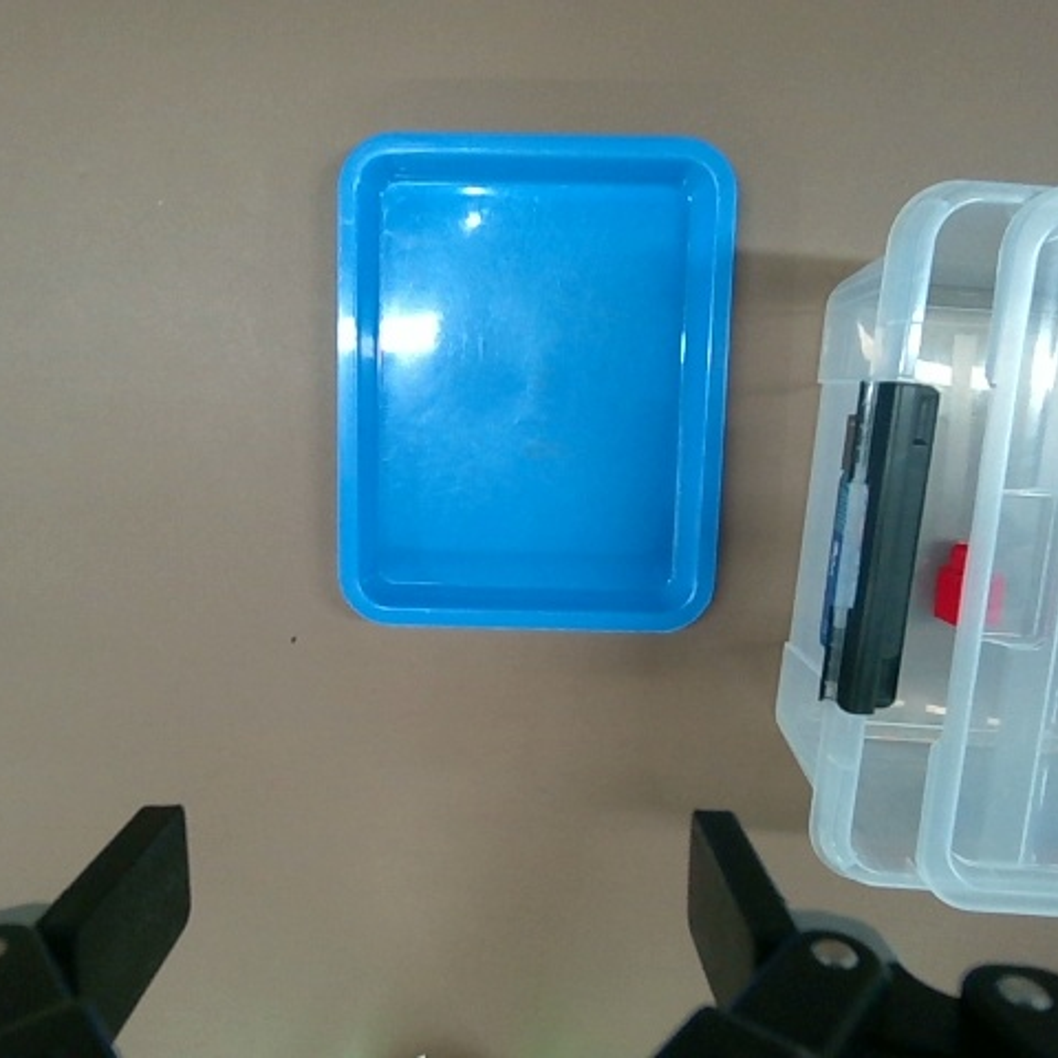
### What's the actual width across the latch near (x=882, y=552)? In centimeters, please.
4.8cm

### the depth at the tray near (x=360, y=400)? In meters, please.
0.585m

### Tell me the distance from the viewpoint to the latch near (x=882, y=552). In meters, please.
0.446m

